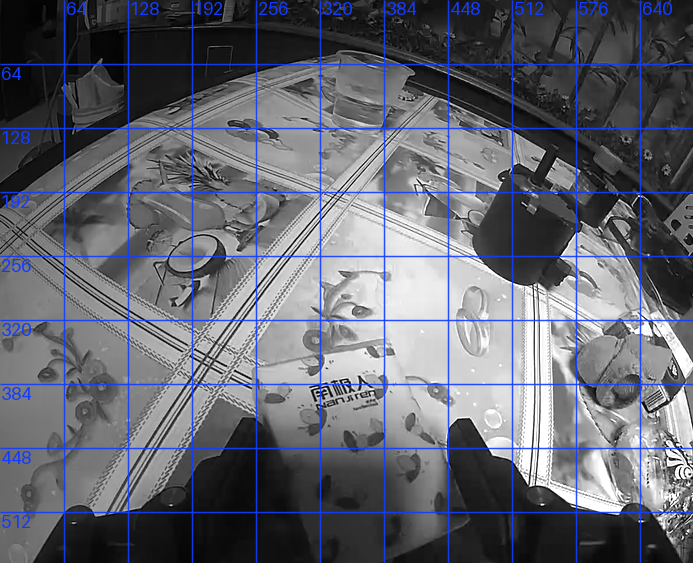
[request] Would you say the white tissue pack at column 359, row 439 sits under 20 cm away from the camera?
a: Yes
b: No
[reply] a
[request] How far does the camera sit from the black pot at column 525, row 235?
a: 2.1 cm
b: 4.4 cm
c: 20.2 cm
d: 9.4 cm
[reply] c
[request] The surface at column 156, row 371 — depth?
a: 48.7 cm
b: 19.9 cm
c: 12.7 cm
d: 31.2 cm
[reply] c
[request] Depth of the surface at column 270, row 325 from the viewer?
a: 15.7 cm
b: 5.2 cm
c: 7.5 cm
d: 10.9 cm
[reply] a
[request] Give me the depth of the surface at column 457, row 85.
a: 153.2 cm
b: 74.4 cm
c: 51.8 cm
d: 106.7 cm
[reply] d
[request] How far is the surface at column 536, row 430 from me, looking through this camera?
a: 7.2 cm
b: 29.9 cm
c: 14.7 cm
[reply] c
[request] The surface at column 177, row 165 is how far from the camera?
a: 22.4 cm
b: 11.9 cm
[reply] a
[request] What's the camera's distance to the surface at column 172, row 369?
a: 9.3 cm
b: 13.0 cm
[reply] b
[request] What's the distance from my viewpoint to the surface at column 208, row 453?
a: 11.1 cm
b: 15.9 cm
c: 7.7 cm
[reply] a
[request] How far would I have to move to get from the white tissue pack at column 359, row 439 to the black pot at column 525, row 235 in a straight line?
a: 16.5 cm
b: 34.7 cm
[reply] a
